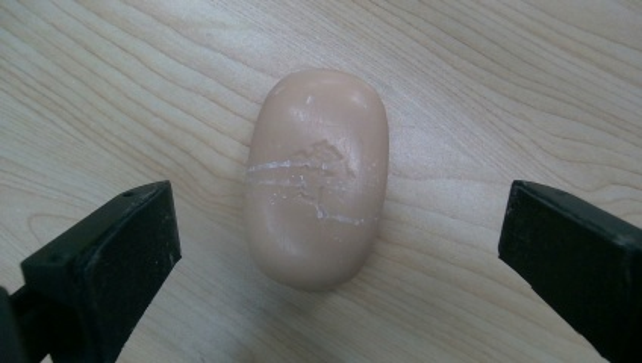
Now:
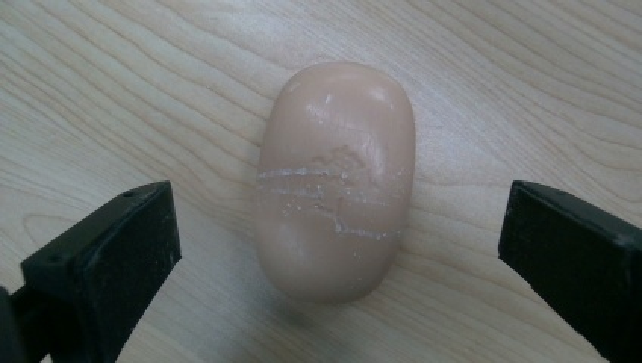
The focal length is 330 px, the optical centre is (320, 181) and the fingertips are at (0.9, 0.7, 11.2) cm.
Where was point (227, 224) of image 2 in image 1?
[220, 219]
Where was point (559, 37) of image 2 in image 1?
[512, 47]
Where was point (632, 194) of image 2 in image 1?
[586, 184]
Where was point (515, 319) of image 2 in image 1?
[490, 304]
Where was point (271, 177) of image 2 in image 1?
[259, 170]
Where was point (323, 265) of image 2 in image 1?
[307, 249]
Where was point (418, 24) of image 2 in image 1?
[389, 37]
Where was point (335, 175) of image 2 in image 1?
[316, 167]
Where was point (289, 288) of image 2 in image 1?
[277, 273]
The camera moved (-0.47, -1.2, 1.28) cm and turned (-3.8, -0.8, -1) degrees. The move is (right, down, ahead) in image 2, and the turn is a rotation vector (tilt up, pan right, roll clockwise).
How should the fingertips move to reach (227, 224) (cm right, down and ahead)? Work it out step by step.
In image 1: (220, 219)
Lens distortion: small
Without the rotation = (220, 219) rotated by (3.8, 0.8, 1) degrees = (225, 195)
Parallax in y = 195 - 224 = -29 px
Pixels from centre = 195 - 181 = 14 px
Depth = (focal length * move down - pixels from centre * move ahead) / parallax = (330 * (-1.2) - 14 * 1.28) / (-29) = (-396 - 17.92) / (-29) = -413.92 / (-29) = 14.3 cm
Right of the camera = (x - centre x) * depth / focal length = (227 - 320) * 14.3 / 330 = -4.0 cm
Down from the camera = (y - centre y) * depth / focal length = (224 - 181) * 14.3 / 330 = 1.9 cm
Offset = (right, down, depth) - fingertips = (-4.0, 1.9, 14.3) - (0.9, 0.7, 11.2) = (-4.9, 1.2, 3.1) cm
Would the fingertips close on that exact spot? no
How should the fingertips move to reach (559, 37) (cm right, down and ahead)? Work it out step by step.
In image 1: (512, 47)
Lens distortion: small
Without the rotation = (512, 47) rotated by (3.8, 0.8, 1) degrees = (527, 23)
Parallax in x = 527 - 559 = -32 px
Pixels from centre = 527 - 320 = 207 px
Depth = (focal length * move right - pixels from centre * move ahead) / parallax = (330 * (-0.47) - 207 * 1.28) / (-32) = (-155.1 - 264.96) / (-32) = -420.06 / (-32) = 13.1 cm
Right of the camera = (x - centre x) * depth / focal length = (559 - 320) * 13.1 / 330 = 9.5 cm
Down from the camera = (y - centre y) * depth / focal length = (37 - 181) * 13.1 / 330 = -5.7 cm
Offset = (right, down, depth) - fingertips = (9.5, -5.7, 13.1) - (0.9, 0.7, 11.2) = (8.6, -6.4, 1.9) cm
Would the fingertips close on that exact spot? no
